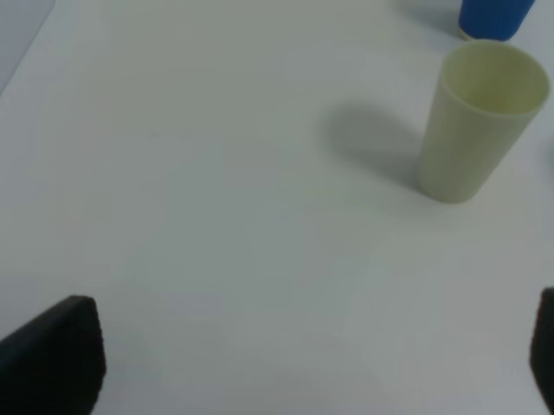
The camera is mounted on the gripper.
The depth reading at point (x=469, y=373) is 33.1 cm.
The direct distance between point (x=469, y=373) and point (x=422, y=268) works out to 7.8 cm.
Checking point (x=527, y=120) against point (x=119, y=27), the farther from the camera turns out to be point (x=119, y=27).
